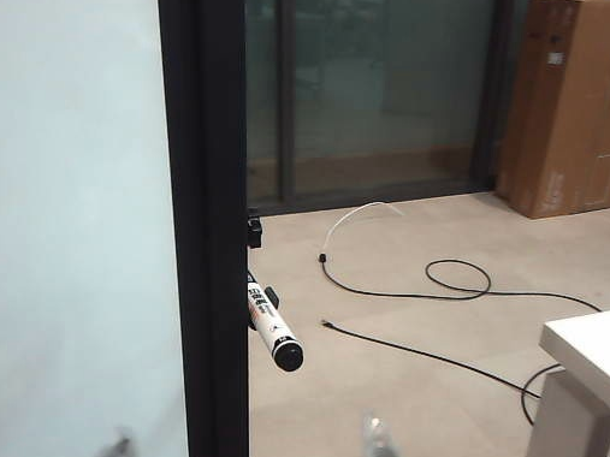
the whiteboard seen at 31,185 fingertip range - 21.0 cm
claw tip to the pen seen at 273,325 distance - 20.1 cm
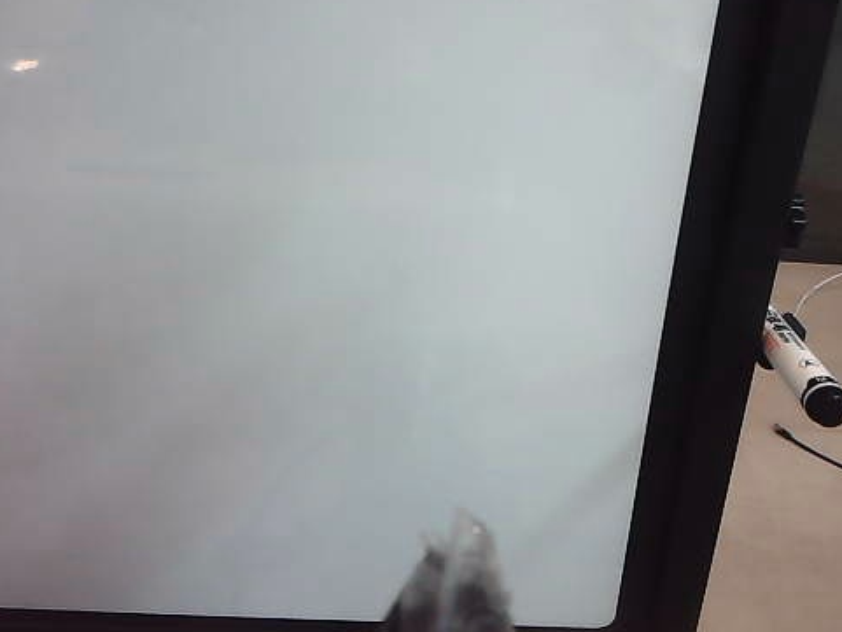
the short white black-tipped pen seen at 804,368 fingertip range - 22.4 cm
